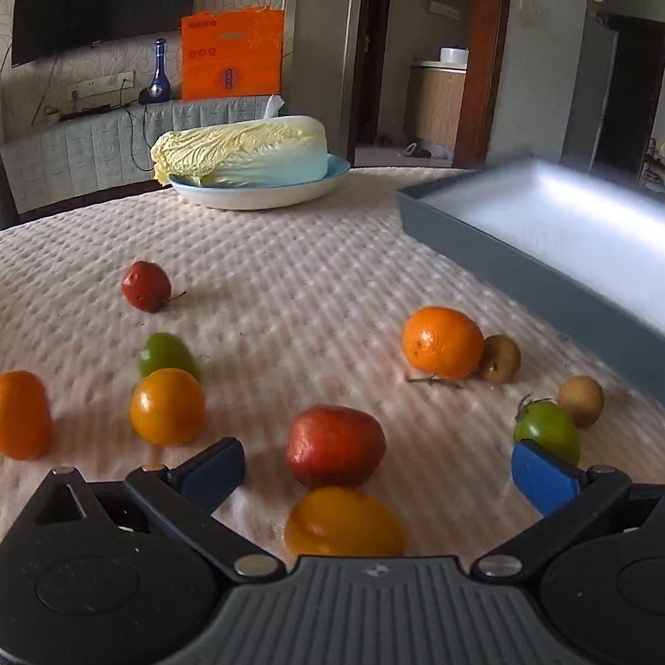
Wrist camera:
**The orange fruit near (442, 342): which way does the red fruit near (335, 444) have to move to get there, right or left?
A. right
B. left**
A.

**Is the orange fruit near (442, 342) skinnier than 3 inches?
A. No
B. Yes**
B.

**In this photo, would you say the red fruit near (335, 444) is down or up from the orange fruit near (442, 342)?
A. up
B. down**
B.

